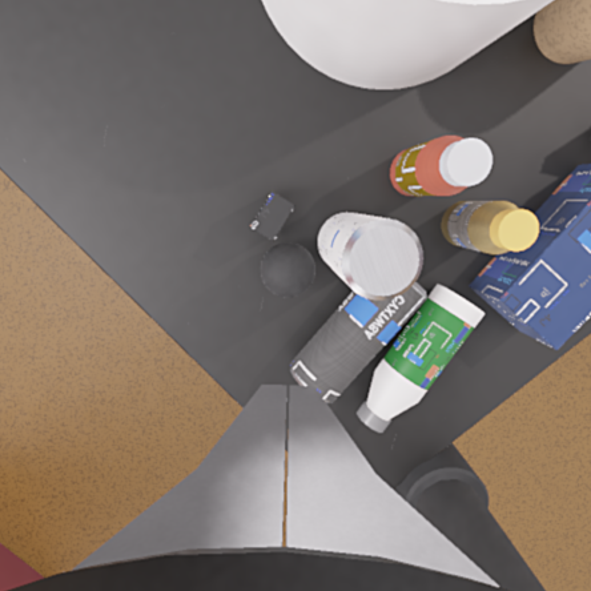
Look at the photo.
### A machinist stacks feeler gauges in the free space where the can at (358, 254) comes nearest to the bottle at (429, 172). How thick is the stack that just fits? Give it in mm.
39 mm.

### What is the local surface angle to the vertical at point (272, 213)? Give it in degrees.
90 deg.

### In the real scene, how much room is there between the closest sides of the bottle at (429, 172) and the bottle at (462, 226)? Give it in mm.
26 mm.

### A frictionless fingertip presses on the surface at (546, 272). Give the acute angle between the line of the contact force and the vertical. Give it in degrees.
0 deg.

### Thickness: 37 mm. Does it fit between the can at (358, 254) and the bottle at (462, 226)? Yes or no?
Yes.

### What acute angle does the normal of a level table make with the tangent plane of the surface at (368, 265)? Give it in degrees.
90 deg.

